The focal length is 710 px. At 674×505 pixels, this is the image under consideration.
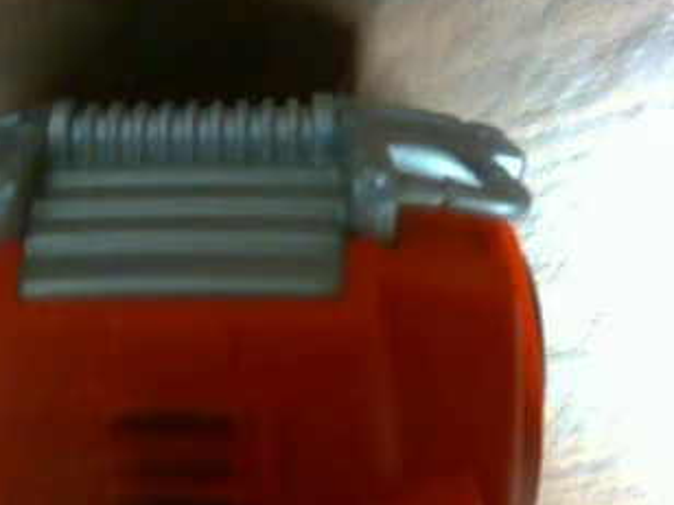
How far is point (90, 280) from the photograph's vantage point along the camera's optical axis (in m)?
0.06

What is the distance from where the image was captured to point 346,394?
64 mm

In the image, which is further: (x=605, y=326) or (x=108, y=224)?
(x=605, y=326)

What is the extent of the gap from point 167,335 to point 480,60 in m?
0.05

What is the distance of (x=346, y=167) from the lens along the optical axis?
6.9cm

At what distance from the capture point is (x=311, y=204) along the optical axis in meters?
0.07

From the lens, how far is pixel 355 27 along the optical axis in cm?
8.0

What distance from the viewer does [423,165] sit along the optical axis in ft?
0.23

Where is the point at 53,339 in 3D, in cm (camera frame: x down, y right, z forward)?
(0.8, -2.5, 5.9)

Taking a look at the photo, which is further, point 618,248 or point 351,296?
point 618,248

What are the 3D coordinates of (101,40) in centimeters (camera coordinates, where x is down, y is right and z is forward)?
(-2.4, -2.6, 7.6)

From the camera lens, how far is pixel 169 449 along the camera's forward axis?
0.06m

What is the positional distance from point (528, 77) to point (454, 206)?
0.02 m

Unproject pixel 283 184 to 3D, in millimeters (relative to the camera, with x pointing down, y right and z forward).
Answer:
(-6, -5, 69)

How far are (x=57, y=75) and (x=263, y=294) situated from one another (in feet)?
0.12

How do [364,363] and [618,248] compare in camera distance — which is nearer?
[364,363]

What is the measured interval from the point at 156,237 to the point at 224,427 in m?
0.02

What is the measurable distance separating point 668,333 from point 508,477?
4.5cm

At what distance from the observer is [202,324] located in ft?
0.20

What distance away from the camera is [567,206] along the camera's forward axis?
92 mm
